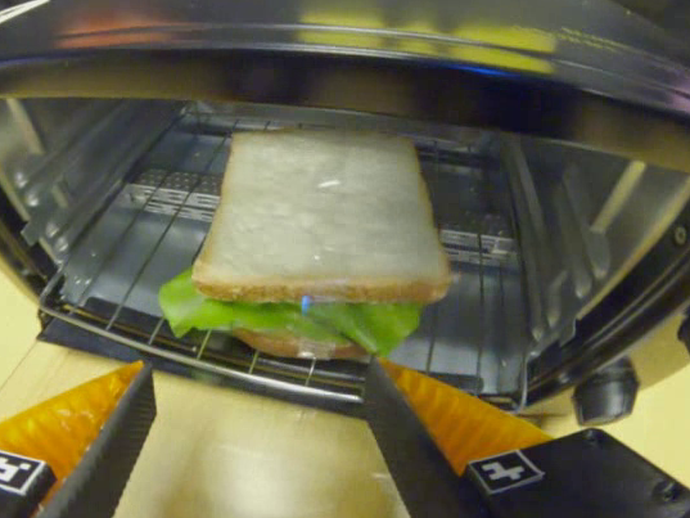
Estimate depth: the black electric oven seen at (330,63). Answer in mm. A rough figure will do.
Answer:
83 mm
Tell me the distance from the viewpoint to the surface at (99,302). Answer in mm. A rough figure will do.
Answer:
212 mm
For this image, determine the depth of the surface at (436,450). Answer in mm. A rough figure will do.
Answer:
95 mm
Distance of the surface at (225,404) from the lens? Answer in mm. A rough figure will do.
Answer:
218 mm
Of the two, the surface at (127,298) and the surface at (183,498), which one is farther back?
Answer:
The surface at (127,298)
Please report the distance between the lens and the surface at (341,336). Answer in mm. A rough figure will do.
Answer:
202 mm
